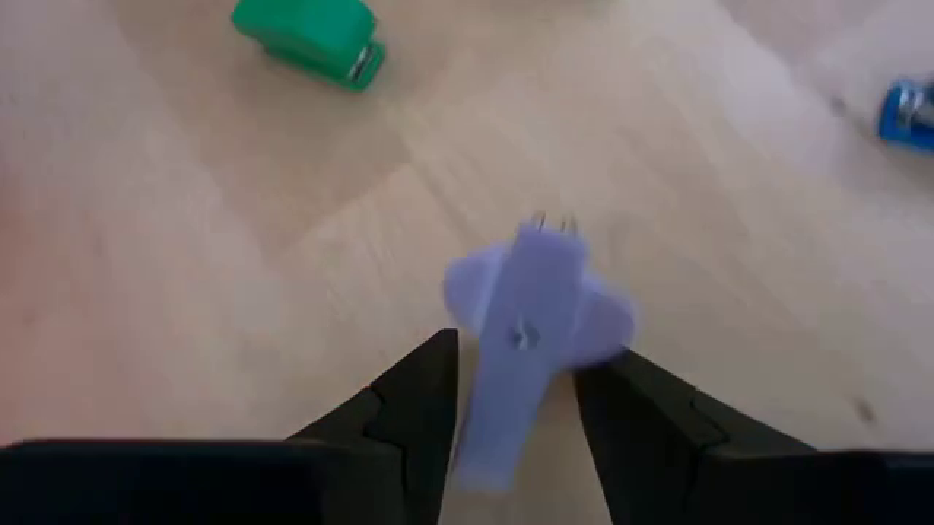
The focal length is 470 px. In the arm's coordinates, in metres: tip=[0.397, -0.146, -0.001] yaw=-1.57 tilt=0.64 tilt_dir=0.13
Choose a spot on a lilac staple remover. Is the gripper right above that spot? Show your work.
Lilac staple remover: at (526, 312)
Where the gripper would land: (514, 349)
Gap right in the picture: about 0.002 m
Gap up in the picture: about 0.004 m
Picture right, in the arm's axes = (cos(yaw), sin(yaw)) = (cos(-1.57), sin(-1.57)) = (0.001, -1.000)
Picture up, in the arm's axes = (-sin(yaw), cos(yaw)) = (1.000, 0.001)
Move = gap right * picture right + gap up * picture up = 0.002 * (0.001, -1.000) + 0.004 * (1.000, 0.001) = (0.004, -0.002) m
Target = tip + move = (0.397, -0.146) + (0.004, -0.002) = (0.401, -0.148) m
Distance to move = sqrt(0.004^2 + (-0.002)^2) = 0.004 m
Lined up (within 0.02 m)? 0.004 < 0.02, so yes
